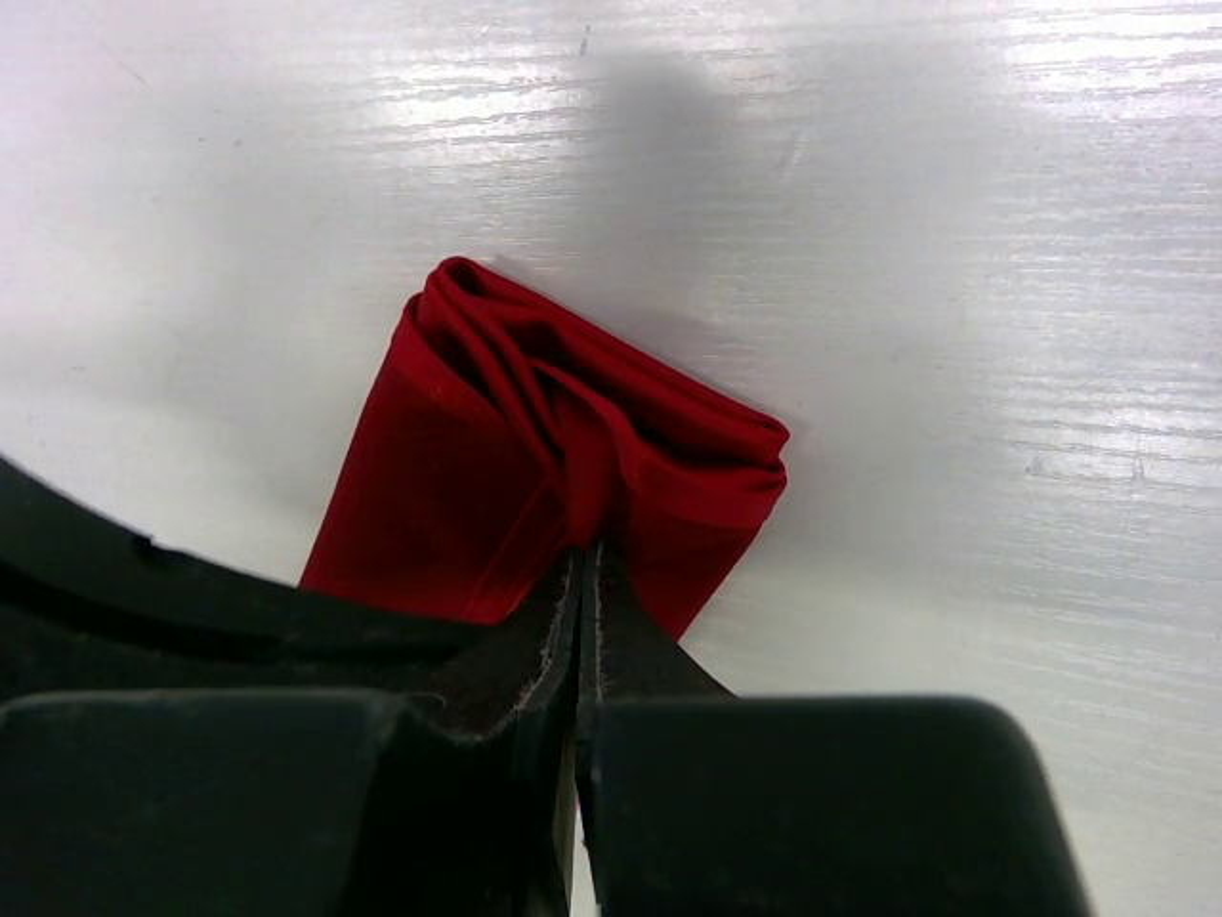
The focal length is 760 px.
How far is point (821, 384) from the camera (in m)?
0.14
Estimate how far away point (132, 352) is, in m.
0.20
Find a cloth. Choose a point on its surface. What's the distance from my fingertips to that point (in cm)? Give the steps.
Where the fingertips would meet: pixel (588, 562), depth ≈ 14.9 cm
Cloth: pixel (520, 438), depth ≈ 15.2 cm
Ahead = object depth − fingertip depth = 15.2 − 14.9 = 0.3 cm
Right of the fingertips ≈ -1.4 cm
Down from the fingertips ≈ -2.4 cm
Straight-line distance = √(ahead² + right² + down²) = √(0.3² + (-1.4)² + (-2.4)²) = 2.8 cm
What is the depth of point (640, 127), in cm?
13.8
